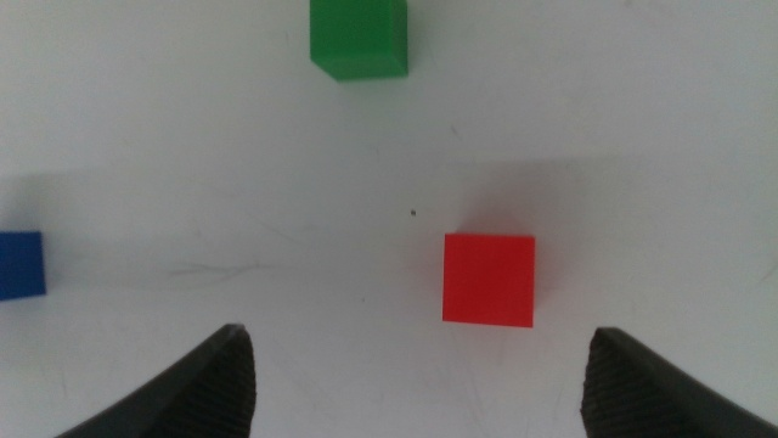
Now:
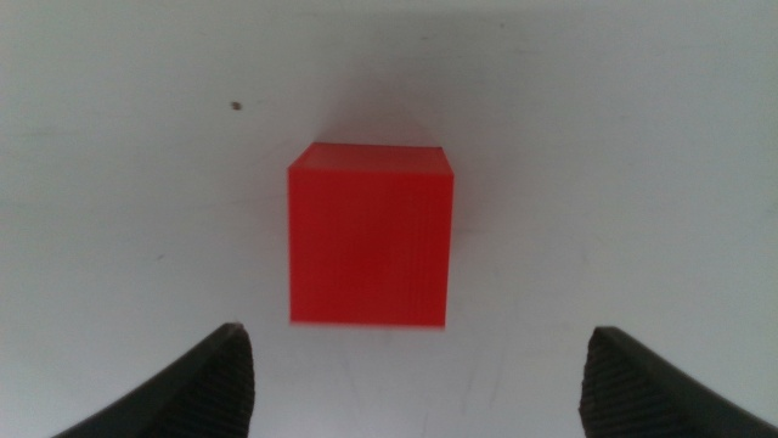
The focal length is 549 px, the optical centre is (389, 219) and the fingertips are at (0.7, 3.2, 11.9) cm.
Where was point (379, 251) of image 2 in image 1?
[494, 280]
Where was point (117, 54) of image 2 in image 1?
[352, 186]
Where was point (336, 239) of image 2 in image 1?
[469, 272]
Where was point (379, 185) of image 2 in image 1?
[494, 243]
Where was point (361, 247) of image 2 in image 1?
[483, 277]
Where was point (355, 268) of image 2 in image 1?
[480, 289]
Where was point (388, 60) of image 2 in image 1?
[500, 186]
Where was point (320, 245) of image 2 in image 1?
[461, 275]
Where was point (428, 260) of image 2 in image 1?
[522, 286]
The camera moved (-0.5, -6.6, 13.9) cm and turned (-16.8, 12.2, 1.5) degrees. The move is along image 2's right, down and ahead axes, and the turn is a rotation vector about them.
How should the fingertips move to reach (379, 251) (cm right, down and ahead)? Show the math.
Match in image 1: (494, 280)
Lens distortion: small
With the camera's turn undone = (494, 280) rotated by (16.8, -12.2, -1.5) degrees = (375, 116)
Parallax in y = 116 - 251 = -135 px
Pixels from centre = 116 - 219 = -103 px
Depth = (focal length · move down - pixels from centre · move ahead) / parallax = (549 · (-6.6) - (-103) · 13.9) / (-135) = (-3623.4 - (-1431.7)) / (-135) = -2191.7 / (-135) = 16.2 cm
Right of the camera = (x - centre x) · depth / focal length = (379 - 389) · 16.2 / 549 = -0.3 cm
Down from the camera = (y - centre y) · depth / focal length = (251 - 219) · 16.2 / 549 = 0.9 cm
From the fingertips = (right, down, depth) - fingertips = (-0.3, 0.9, 16.2) - (0.7, 3.2, 11.9) = (-1.0, -2.3, 4.3) cm
Between the fingers? no
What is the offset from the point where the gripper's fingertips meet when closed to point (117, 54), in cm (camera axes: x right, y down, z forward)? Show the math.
Match in image 1: (352, 186)
Lens distortion: small
With the camera's turn undone = (352, 186) rotated by (16.8, -12.2, -1.5) degrees = (220, 14)
Parallax in x = 220 - 117 = 103 px
Pixels from centre = 220 - 389 = -169 px
Depth = (focal length · move right - pixels from centre · move ahead) / parallax = (549 · (-0.5) - (-169) · 13.9) / 103 = (-274.5 - (-2349.1)) / 103 = 2074.6 / 103 = 20.1 cm
Right of the camera = (x - centre x) · depth / focal length = (117 - 389) · 20.1 / 549 = -10.0 cm
Down from the camera = (y - centre y) · depth / focal length = (54 - 219) · 20.1 / 549 = -6.0 cm
From the fingertips = (right, down, depth) - fingertips = (-10.0, -6.0, 20.1) - (0.7, 3.2, 11.9) = (-10.7, -9.2, 8.2) cm
Between the fingers? no
